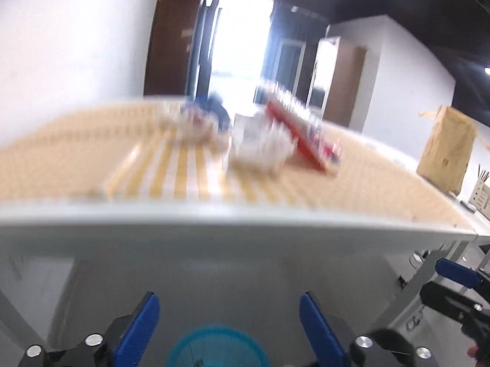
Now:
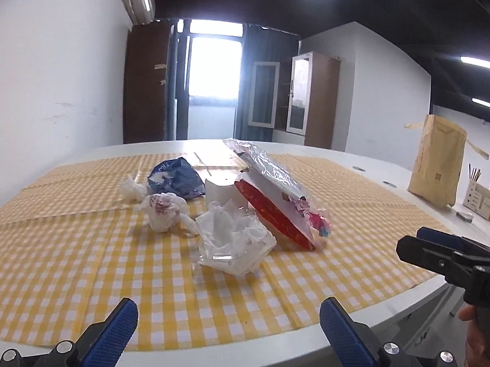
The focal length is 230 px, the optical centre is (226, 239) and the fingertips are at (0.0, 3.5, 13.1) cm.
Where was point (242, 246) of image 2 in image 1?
[269, 143]
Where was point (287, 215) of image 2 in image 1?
[306, 139]
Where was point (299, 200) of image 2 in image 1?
[316, 130]
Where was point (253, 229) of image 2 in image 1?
[278, 134]
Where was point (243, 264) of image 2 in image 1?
[269, 158]
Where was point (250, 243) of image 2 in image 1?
[274, 143]
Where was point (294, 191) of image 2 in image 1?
[314, 120]
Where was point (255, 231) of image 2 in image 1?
[279, 136]
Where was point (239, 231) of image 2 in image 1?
[266, 134]
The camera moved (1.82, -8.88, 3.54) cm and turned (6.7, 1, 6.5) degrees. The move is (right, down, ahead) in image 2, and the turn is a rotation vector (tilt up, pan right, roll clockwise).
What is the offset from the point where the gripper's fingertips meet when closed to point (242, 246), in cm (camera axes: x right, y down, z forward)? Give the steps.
In image 1: (269, 143)
Lens distortion: too large to triangulate
Depth by eye ≈ 22.5 cm
Right of the camera = (x - centre x) * depth / focal length = (242 - 226) * 22.5 / 230 = 1.6 cm
Down from the camera = (y - centre y) * depth / focal length = (246 - 239) * 22.5 / 230 = 0.7 cm
From the fingertips = (right, down, depth) - fingertips = (1.6, 0.7, 22.5) - (0.0, 3.5, 13.1) = (1.6, -2.8, 9.4) cm
Between the fingers? no
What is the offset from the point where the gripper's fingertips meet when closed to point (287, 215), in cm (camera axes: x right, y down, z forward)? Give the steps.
In image 1: (306, 139)
Lens distortion: too large to triangulate
Depth by eye ≈ 26.6 cm
Right of the camera ≈ 7.3 cm
Down from the camera ≈ -2.9 cm
From the fingertips = (right, down, depth) - fingertips = (7.3, -2.9, 26.6) - (0.0, 3.5, 13.1) = (7.3, -6.4, 13.5) cm
Between the fingers? no
